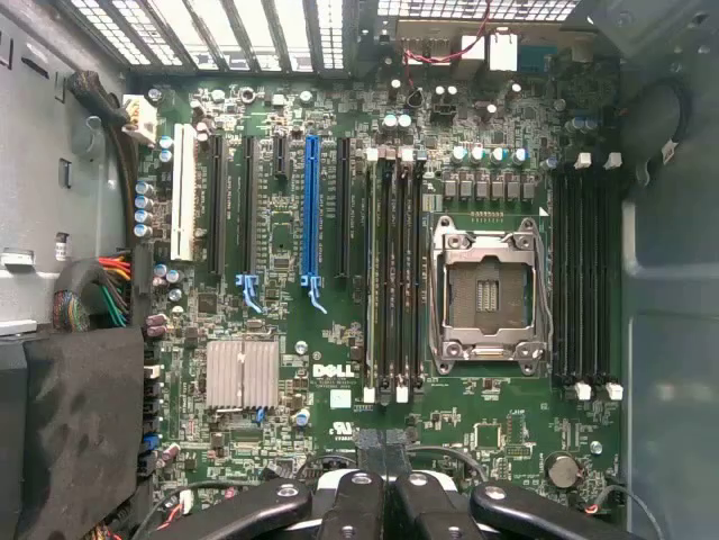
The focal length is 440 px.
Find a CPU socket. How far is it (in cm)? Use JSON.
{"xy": [490, 315], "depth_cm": 29.3}
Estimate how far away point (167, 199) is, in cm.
29.3
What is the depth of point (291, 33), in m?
0.248
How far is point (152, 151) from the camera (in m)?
0.295
